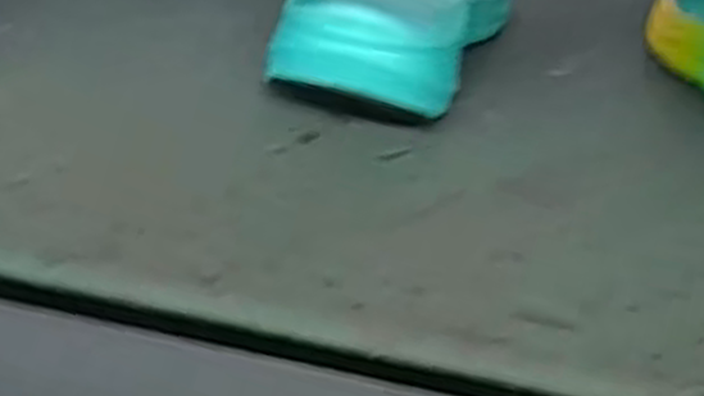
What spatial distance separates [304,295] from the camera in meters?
0.28

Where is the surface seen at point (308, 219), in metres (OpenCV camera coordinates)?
(-0.014, 0.007, 0.319)

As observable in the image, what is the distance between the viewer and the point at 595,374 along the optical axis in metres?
0.28

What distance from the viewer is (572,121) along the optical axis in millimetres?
429

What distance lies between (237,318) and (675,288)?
136 millimetres

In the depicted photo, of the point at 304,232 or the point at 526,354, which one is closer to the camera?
the point at 526,354

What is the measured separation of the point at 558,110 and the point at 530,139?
3.7cm

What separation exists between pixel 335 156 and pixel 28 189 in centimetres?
11.3

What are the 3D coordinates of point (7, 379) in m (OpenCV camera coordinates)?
(-0.080, 0.042, 0.224)

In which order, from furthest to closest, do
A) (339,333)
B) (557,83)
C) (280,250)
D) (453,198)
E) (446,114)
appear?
(557,83) → (446,114) → (453,198) → (280,250) → (339,333)

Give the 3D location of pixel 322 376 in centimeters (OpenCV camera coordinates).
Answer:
(-0.8, 4.3, 24.6)

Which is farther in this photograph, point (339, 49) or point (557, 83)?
point (557, 83)

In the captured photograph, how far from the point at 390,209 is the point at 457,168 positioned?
0.05 meters

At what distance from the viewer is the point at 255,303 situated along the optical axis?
10.93 inches

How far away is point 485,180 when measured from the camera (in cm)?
36.8

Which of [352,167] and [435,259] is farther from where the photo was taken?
[352,167]

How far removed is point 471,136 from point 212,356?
18.7 centimetres

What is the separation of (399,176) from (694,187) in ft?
0.35

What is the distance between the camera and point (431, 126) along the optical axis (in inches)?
15.80

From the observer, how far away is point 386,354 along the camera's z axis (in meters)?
0.27

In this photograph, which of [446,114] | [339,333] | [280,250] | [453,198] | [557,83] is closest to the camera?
[339,333]

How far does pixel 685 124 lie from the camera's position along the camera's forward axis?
441mm

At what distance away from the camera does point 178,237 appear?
299mm
